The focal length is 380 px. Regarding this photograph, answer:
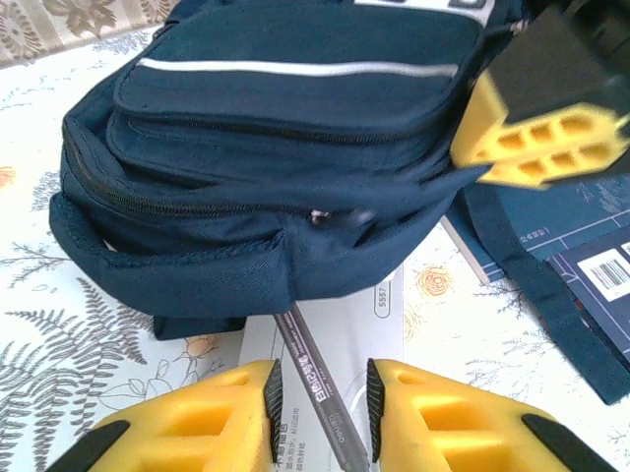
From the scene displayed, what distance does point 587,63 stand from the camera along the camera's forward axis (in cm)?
13.0

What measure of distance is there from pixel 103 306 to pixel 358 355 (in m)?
0.161

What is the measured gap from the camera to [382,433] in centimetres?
7.7

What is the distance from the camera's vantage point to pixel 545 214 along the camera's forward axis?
276 mm

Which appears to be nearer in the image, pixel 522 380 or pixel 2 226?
pixel 522 380

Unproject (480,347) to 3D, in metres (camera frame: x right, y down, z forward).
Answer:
(0.099, 0.067, 0.231)

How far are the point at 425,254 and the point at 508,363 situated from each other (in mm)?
84

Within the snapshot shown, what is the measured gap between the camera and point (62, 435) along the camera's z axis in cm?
20.0

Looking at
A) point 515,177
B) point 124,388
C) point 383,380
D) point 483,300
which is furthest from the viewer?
point 483,300

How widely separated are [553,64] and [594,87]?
0.020 meters

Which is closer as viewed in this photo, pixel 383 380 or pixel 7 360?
pixel 383 380

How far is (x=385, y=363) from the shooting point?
0.086m

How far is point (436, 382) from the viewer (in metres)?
0.076

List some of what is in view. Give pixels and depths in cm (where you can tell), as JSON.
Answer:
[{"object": "white packet", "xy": [389, 296], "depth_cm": 24.7}, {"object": "blue book", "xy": [602, 268], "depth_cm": 25.4}, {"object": "grey pen", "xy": [313, 374], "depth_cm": 21.8}, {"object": "student bag", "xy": [277, 147]}]

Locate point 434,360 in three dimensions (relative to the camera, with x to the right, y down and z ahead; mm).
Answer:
(69, 74, 227)

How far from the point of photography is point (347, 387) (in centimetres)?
21.6

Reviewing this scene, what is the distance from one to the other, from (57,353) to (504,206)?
1.009ft

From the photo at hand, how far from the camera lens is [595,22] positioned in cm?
13.9
